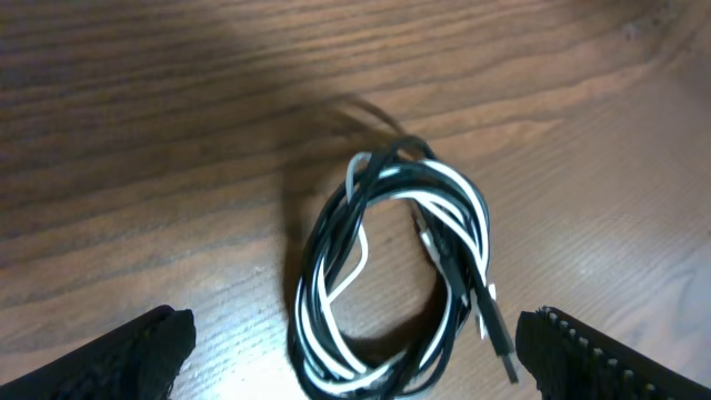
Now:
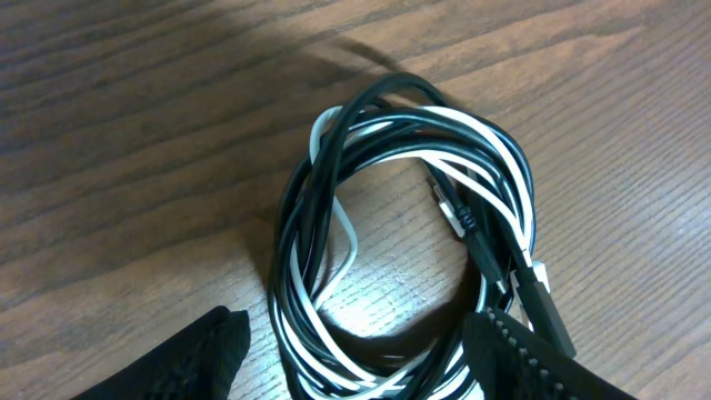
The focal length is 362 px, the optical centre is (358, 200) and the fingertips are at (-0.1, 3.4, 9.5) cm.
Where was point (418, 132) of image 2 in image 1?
[416, 179]
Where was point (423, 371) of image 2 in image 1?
[401, 367]
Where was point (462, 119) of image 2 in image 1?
[448, 173]
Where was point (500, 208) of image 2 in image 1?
[466, 240]
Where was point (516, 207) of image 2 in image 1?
[477, 240]
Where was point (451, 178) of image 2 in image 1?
[433, 215]
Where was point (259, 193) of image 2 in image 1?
[287, 212]
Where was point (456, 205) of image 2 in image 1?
[435, 235]
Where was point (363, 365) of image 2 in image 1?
[358, 358]
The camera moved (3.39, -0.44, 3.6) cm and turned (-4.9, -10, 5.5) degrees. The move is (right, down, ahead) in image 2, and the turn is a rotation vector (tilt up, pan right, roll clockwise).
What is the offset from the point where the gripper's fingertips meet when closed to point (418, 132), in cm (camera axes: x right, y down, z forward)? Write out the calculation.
Same point in image 1: (416, 179)
Lens distortion: small
Without the rotation = (416, 179) rotated by (4.9, 10, -5.5) degrees = (480, 137)
Shift in x = 480 − 418 = 62 px
Pixels from centre = 480 − 358 = 122 px
Depth = (focal length × move right − pixels from centre × move ahead) ÷ shift = (362 × 3.39 − 122 × 3.6) ÷ 62 = (1227.18 − 439.2) ÷ 62 = 787.98 ÷ 62 = 12.7 cm
Right of the camera = (x − centre x) × depth ÷ focal length = (418 − 358) × 12.7 ÷ 362 = 2.1 cm
Down from the camera = (y − centre y) × depth ÷ focal length = (132 − 200) × 12.7 ÷ 362 = -2.4 cm
Offset = (right, down, depth) − fingertips = (2.1, -2.4, 12.7) − (-0.1, 3.4, 9.5) = (2.2, -5.8, 3.2) cm
Would closing now pinch that exact spot? no
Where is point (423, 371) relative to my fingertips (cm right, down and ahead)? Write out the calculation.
Same point in image 1: (401, 367)
Lens distortion: small
Without the rotation = (401, 367) rotated by (4.9, 10, -5.5) degrees = (479, 329)
Shift in x = 479 − 423 = 56 px
Pixels from centre = 479 − 358 = 121 px
Depth = (focal length × move right − pixels from centre × move ahead) ÷ shift = (362 × 3.39 − 121 × 3.6) ÷ 56 = (1227.18 − 435.6) ÷ 56 = 791.58 ÷ 56 = 14.1 cm
Right of the camera = (x − centre x) × depth ÷ focal length = (423 − 358) × 14.1 ÷ 362 = 2.5 cm
Down from the camera = (y − centre y) × depth ÷ focal length = (371 − 200) × 14.1 ÷ 362 = 6.7 cm
Offset = (right, down, depth) − fingertips = (2.5, 6.7, 14.1) − (-0.1, 3.4, 9.5) = (2.6, 3.3, 4.6) cm
Would closing now pinch that exact spot? no
